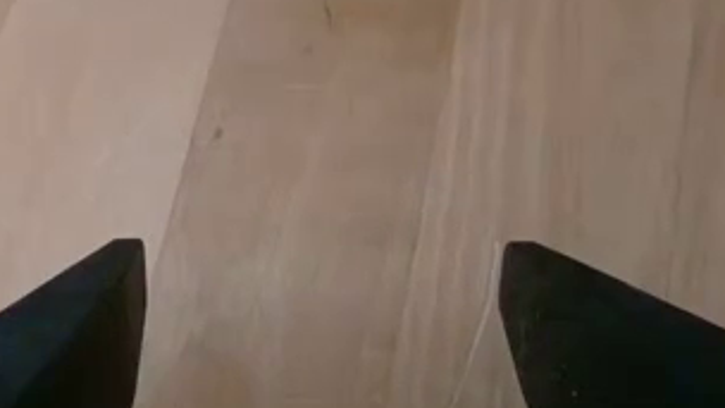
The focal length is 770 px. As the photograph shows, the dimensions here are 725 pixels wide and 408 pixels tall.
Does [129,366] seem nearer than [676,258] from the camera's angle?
Yes

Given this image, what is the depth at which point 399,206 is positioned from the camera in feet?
0.502

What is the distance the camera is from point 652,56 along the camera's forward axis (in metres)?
0.164

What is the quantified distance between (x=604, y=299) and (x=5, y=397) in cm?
6.2

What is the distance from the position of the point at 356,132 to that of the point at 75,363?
92 mm

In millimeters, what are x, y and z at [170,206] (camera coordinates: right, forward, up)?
(-38, 150, -1)

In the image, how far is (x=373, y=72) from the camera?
15.9cm

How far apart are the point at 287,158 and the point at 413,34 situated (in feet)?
0.123

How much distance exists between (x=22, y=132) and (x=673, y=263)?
0.130 meters

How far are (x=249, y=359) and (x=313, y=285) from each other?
0.018 m

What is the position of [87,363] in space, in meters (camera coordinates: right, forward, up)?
(-0.028, 0.078, -0.017)

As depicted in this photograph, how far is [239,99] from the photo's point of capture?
15.6 cm

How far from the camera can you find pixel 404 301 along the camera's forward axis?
0.489 feet

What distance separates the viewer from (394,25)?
162mm

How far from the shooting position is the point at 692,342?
0.080 m

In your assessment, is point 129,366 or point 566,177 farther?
point 566,177

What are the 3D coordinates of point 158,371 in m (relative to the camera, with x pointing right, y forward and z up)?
(-0.038, 0.142, -0.031)

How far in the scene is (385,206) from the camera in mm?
153

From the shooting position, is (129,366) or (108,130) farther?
(108,130)

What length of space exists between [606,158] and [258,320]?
0.075 metres

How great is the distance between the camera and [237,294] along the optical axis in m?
0.147
